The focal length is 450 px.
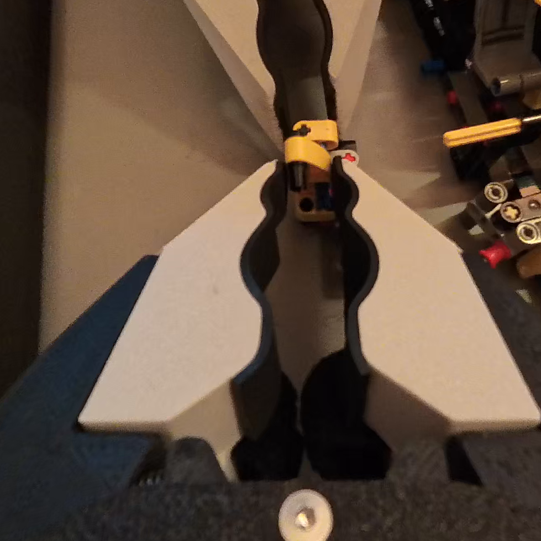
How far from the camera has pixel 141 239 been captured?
0.550 ft

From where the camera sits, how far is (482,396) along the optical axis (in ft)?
0.219

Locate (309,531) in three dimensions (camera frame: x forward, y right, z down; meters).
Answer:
(0.058, 0.005, 0.031)

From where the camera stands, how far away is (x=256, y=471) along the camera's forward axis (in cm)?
14.9

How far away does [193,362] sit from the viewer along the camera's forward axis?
2.99 inches

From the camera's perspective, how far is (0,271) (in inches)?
6.08

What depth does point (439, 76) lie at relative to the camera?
0.571 ft

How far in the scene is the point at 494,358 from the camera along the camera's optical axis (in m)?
0.071

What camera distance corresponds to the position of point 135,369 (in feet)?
0.250

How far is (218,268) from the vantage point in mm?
93
